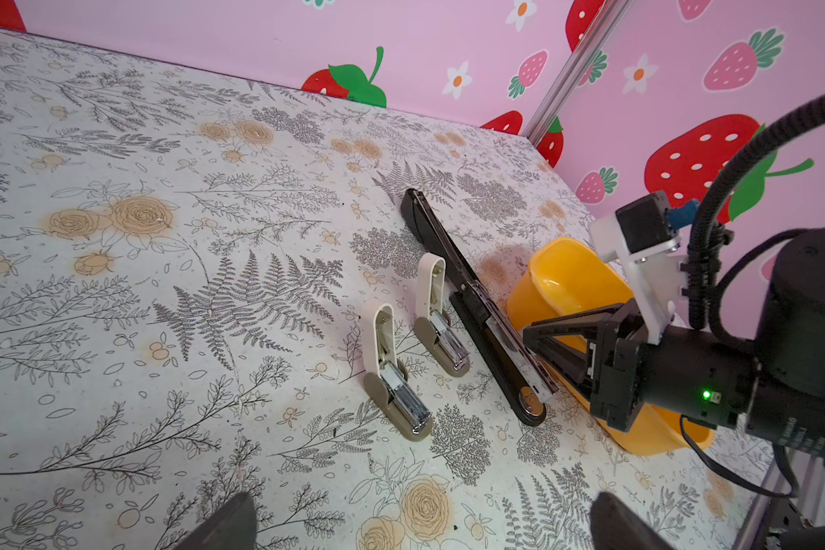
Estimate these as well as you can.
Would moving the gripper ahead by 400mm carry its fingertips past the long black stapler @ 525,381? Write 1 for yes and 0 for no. 1
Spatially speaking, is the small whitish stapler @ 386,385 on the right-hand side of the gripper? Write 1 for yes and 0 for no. 0
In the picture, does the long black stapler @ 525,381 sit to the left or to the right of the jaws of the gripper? right
